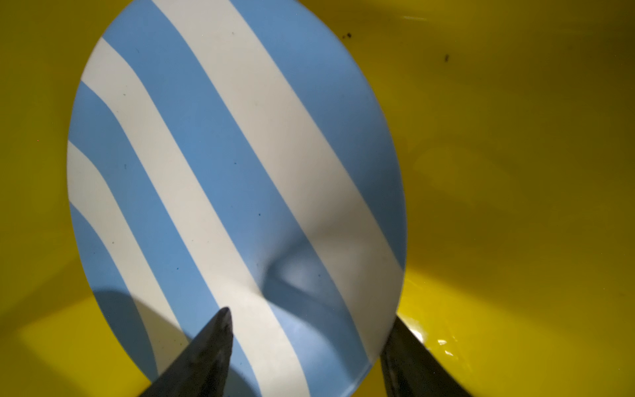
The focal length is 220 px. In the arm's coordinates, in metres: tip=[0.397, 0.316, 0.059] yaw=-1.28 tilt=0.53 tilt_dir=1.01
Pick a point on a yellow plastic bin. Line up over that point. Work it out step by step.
Yellow plastic bin: at (503, 83)
Going straight down, the gripper lands at: (303, 320)
Offset right in the picture ≈ 0.077 m
Offset up in the picture ≈ 0.094 m
Picture right, in the arm's axes = (cos(yaw), sin(yaw)) = (cos(-1.28), sin(-1.28)) = (0.287, -0.958)
Picture up, in the arm's axes = (-sin(yaw), cos(yaw)) = (0.958, 0.287)
Move = offset right × picture right + offset up × picture up = 0.077 × (0.287, -0.958) + 0.094 × (0.958, 0.287) = (0.112, -0.047) m
Goal = tip + move = (0.397, 0.316) + (0.112, -0.047) = (0.509, 0.269) m
Length of the move = √(0.112² + (-0.047)²) = 0.121 m
Lined up already (within 0.02 m)? 0.121 ≥ 0.02, so no
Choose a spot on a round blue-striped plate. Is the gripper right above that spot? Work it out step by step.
Round blue-striped plate: at (236, 192)
Going straight down, the gripper lands at: (303, 320)
Offset right in the picture ≈ -0.032 m
Offset up in the picture ≈ 0.051 m
Picture right, in the arm's axes = (cos(yaw), sin(yaw)) = (cos(-1.28), sin(-1.28)) = (0.287, -0.958)
Picture up, in the arm's axes = (-sin(yaw), cos(yaw)) = (0.958, 0.287)
Move = offset right × picture right + offset up × picture up = -0.032 × (0.287, -0.958) + 0.051 × (0.958, 0.287) = (0.040, 0.045) m
Goal = tip + move = (0.397, 0.316) + (0.040, 0.045) = (0.437, 0.361) m
Length of the move = √(0.040² + 0.045²) = 0.060 m
Lined up (within 0.02 m)? 0.060 ≥ 0.02, so no
